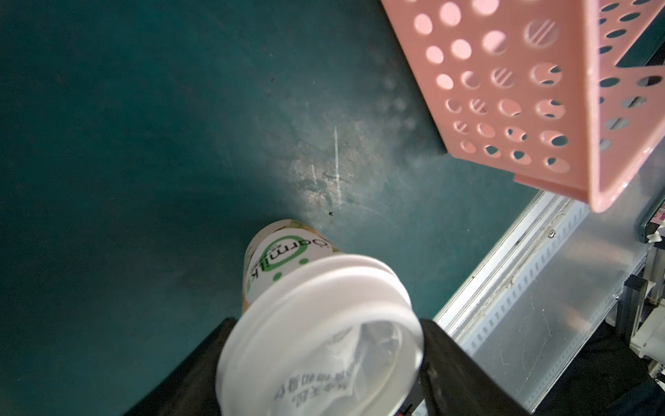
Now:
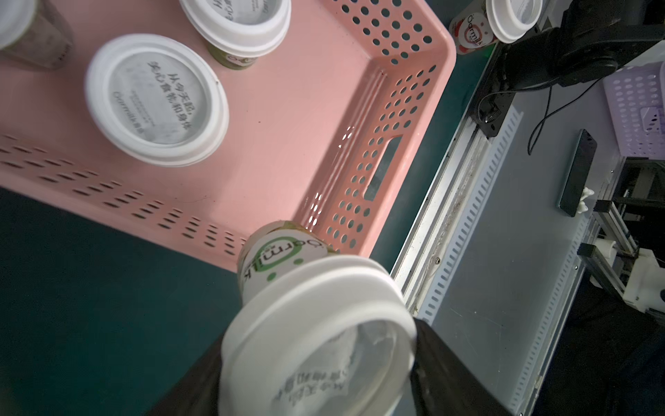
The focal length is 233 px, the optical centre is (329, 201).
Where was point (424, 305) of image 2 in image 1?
[515, 284]
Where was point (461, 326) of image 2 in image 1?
[527, 321]
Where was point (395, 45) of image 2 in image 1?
out of view
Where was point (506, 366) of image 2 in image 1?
[532, 376]
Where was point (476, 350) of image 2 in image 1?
[523, 352]
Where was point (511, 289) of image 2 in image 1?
[573, 298]
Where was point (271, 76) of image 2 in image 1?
out of view
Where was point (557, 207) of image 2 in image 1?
[639, 226]
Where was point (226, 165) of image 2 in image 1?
out of view
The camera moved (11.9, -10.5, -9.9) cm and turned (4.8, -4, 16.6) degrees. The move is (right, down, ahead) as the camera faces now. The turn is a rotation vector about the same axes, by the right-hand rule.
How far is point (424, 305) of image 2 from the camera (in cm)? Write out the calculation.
In image 1: (515, 284)
Lens distortion: small
Without the rotation = (515, 284) rotated by (-4.8, 4, -16.6) degrees = (569, 247)
Disparity in x = 569 - 424 = 145 px
Pixels from centre = 569 - 329 = 240 px
Depth = (focal length × move right - pixels from centre × move ahead) / disparity = (233 × 11.9 - 240 × (-9.9)) / 145 = (2772.7 - (-2376)) / 145 = 5148.7 / 145 = 35.5 cm
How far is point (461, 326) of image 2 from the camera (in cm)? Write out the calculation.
In image 1: (527, 321)
Lens distortion: small, but non-square pixels can throw off triangulation
Depth by eye ≈ 40.2 cm
